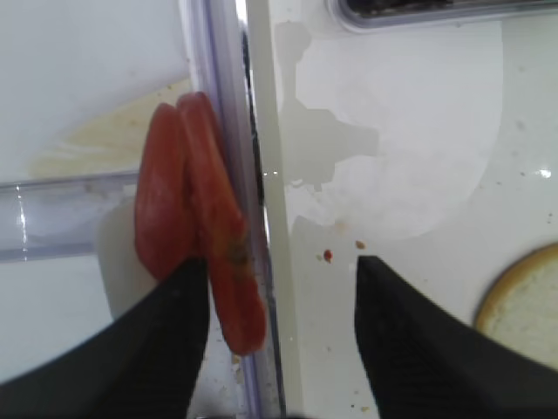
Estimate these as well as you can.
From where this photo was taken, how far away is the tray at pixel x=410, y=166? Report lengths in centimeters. Close to 18.1 centimeters.
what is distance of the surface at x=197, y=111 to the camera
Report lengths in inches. Roughly 5.1 inches.
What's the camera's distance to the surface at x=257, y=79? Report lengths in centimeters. The camera is 16.9 centimeters from the surface at x=257, y=79.
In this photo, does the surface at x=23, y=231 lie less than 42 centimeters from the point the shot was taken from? Yes
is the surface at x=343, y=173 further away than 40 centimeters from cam No
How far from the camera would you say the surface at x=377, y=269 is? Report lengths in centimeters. 10.6 centimeters or so.
